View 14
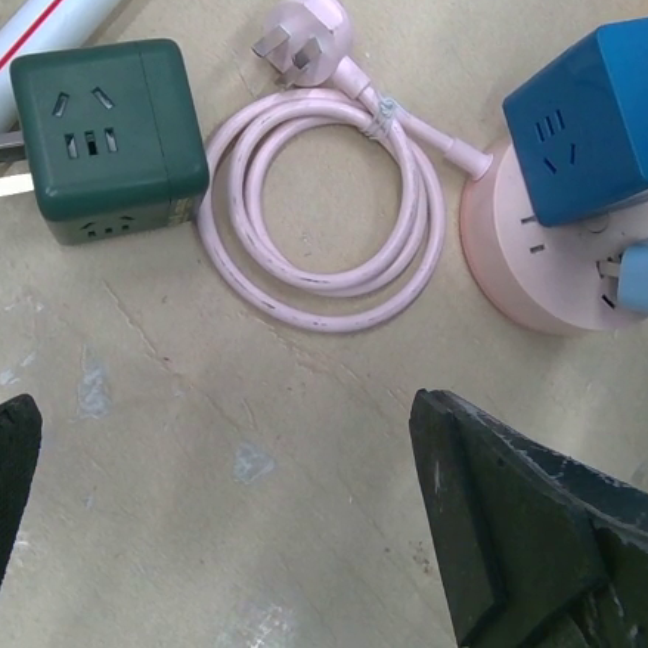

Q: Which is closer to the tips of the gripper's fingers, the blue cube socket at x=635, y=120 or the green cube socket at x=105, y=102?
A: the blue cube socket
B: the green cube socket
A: B
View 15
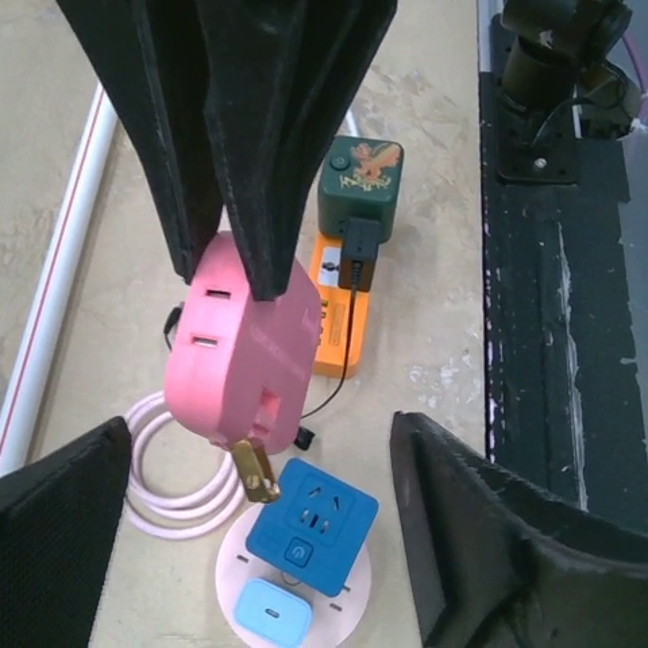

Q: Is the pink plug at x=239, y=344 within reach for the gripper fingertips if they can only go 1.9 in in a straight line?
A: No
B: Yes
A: B
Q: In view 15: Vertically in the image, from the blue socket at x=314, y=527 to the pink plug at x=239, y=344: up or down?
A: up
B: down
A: A
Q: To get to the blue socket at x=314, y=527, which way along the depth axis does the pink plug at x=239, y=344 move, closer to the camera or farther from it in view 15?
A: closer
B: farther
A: B
